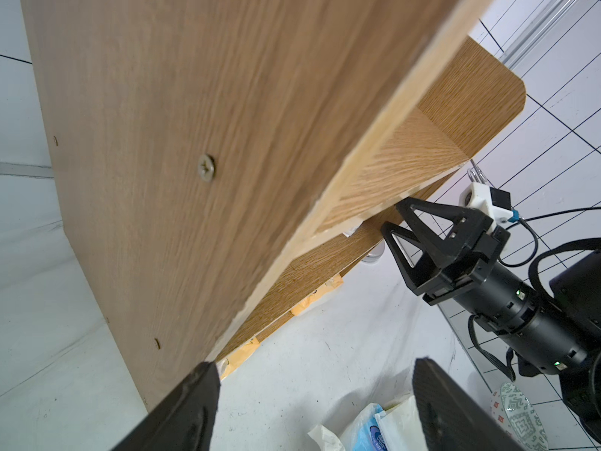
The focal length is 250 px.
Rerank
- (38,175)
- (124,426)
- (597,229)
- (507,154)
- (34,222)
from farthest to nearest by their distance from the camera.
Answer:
(507,154) → (597,229) → (38,175) → (34,222) → (124,426)

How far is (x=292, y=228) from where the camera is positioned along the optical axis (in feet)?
0.223

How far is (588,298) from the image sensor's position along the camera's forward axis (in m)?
0.185

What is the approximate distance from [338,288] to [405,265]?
26.7 cm

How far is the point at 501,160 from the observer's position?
60.7 centimetres

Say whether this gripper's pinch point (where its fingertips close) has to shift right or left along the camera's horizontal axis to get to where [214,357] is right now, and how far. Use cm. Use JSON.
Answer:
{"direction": "left", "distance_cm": 4.6}

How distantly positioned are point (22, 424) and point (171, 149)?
30.5 centimetres

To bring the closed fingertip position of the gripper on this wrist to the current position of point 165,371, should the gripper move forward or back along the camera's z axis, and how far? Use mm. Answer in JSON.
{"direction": "forward", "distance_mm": 85}

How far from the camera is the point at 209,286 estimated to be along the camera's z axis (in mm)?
107

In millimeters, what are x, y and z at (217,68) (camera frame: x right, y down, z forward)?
(-23, -42, 72)

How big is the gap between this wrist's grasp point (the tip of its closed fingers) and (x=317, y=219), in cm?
5.8

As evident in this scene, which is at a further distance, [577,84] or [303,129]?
[577,84]

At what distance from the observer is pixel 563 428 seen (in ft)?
1.679

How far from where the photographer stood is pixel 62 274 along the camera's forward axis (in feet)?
1.007

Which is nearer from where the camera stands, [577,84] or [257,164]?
[257,164]

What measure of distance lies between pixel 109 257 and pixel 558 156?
79.2cm

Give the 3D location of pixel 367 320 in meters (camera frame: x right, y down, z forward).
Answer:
(0.137, 0.178, 0.505)

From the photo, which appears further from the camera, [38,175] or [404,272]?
[38,175]

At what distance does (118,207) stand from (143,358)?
5.15 inches

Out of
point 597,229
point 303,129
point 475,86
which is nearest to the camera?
point 303,129

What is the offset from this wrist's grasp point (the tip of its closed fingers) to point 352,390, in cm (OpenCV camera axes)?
(8.2, 19.7, 30.8)

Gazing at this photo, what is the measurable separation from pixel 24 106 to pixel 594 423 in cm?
65.0

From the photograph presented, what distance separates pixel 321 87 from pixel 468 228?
0.217m

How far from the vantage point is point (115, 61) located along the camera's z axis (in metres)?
0.110

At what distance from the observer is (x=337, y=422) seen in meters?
0.363

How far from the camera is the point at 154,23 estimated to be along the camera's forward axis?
0.283 ft

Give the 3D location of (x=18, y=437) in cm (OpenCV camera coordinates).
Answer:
(-24.5, 17.2, 22.5)
